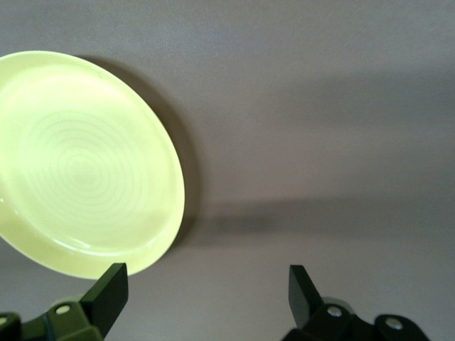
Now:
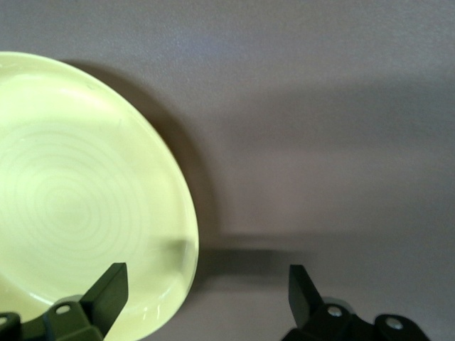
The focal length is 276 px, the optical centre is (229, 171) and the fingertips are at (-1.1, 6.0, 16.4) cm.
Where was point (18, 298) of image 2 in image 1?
[45, 243]
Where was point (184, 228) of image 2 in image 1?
[173, 191]
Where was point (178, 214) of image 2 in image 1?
[169, 180]
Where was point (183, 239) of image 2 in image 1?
[172, 200]
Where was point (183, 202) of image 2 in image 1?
[174, 171]
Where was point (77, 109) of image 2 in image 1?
[90, 93]
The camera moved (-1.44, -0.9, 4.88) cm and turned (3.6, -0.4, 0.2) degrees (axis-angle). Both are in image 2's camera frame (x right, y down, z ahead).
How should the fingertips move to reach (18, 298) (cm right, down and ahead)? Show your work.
Match in image 1: (45, 243)
Lens distortion: small
With the camera's turn undone = (45, 243) rotated by (-3.6, 0.4, -0.2) degrees = (45, 262)
Shift in y = 262 - 298 = -36 px
Pixels from centre = 262 - 171 = 91 px
Depth = (focal length * move down - pixels from centre * move ahead) / shift = (276 * (-0.9) - 91 * 4.88) / (-36) = (-248.4 - 444.08) / (-36) = -692.48 / (-36) = 19.2 cm
Right of the camera ≈ -14.8 cm
Down from the camera ≈ 9.0 cm
Offset = (right, down, depth) - fingertips = (-14.8, 9.0, 19.2) - (-1.1, 6.0, 16.4) = (-13.7, 3.0, 2.8) cm
Is that point where the fingertips would close? no
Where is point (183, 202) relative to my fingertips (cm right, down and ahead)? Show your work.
Match in image 1: (174, 171)
Lens distortion: small, but there's too little parallax to triangulate reliably
Depth by eye ≈ 14.8 cm
Right of the camera = (x - centre x) * depth / focal length = (183 - 229) * 14.8 / 276 = -2.5 cm
Down from the camera = (y - centre y) * depth / focal length = (202 - 171) * 14.8 / 276 = 1.7 cm
Offset = (right, down, depth) - fingertips = (-2.5, 1.7, 14.8) - (-1.1, 6.0, 16.4) = (-1.4, -4.3, -1.6) cm
Is that point where the fingertips would close? no
